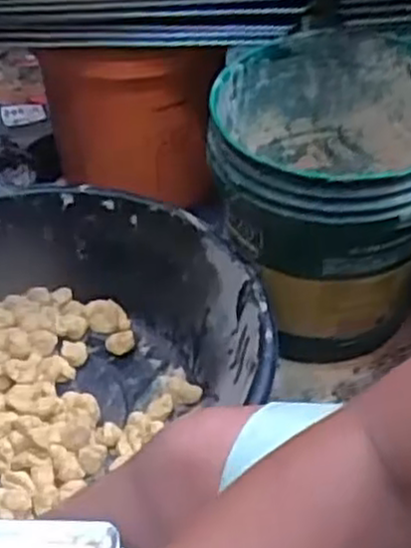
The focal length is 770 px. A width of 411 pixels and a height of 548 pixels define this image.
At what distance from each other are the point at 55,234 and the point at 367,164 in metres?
0.440

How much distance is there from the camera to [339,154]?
1.099 m

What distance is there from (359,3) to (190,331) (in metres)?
0.428

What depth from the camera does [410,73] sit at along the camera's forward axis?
0.977 metres

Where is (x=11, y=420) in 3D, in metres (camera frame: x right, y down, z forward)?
(-0.237, 0.178, 0.905)

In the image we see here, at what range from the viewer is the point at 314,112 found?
1055mm

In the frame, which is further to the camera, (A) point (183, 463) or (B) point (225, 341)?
(B) point (225, 341)

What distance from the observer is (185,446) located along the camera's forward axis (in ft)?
1.605

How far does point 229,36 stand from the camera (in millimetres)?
999

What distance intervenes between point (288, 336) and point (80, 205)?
13.11 inches

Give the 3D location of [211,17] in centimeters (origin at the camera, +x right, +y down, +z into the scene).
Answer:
(0.4, -30.1, 97.2)

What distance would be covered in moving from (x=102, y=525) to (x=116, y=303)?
61.2 cm

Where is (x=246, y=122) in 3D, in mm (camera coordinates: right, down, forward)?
(49, -187, 1016)

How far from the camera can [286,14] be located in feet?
3.219

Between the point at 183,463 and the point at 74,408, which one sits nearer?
the point at 183,463

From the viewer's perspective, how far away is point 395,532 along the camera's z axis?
32.9 centimetres

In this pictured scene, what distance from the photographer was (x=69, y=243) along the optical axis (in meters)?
1.075

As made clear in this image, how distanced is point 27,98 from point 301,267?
83.4 cm

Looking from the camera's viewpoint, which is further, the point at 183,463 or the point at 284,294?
the point at 284,294

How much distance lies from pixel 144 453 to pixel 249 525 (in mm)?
183

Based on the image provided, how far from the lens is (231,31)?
0.991 meters
